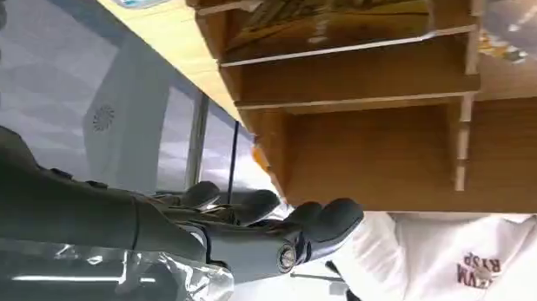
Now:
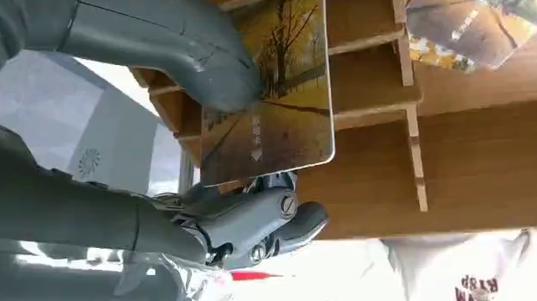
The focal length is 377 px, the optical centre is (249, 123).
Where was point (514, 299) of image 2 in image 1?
[516, 280]
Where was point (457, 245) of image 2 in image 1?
[464, 224]
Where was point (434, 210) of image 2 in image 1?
[468, 191]
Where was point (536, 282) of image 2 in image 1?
out of view
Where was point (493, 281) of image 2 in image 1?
[495, 261]
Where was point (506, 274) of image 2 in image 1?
[509, 255]
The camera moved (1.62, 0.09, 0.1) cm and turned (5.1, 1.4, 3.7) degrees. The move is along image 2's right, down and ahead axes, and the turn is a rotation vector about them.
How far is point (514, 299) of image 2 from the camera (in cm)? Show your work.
In image 1: (516, 280)
Lens distortion: small
Without the rotation = (516, 280) rotated by (-5.1, -1.4, -3.7) degrees = (523, 300)
Shift in x = 523 − 514 = 9 px, too small to triangulate
Depth by eye ≈ 71.2 cm
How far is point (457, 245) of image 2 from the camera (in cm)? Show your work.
In image 1: (464, 224)
Lens distortion: small
Without the rotation = (464, 224) rotated by (-5.1, -1.4, -3.7) degrees = (465, 245)
Shift in x = 465 − 457 = 8 px, too small to triangulate
Depth by eye ≈ 72.7 cm
